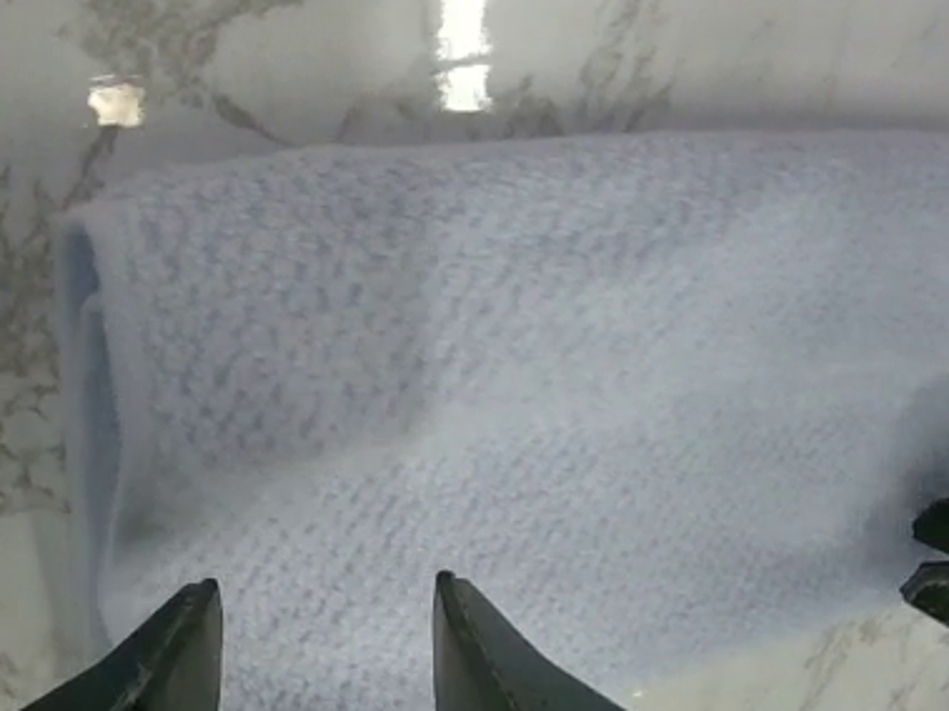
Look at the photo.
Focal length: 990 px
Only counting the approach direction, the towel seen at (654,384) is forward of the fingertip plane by 0.057 m.
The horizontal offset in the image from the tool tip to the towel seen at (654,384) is 0.065 m to the right.
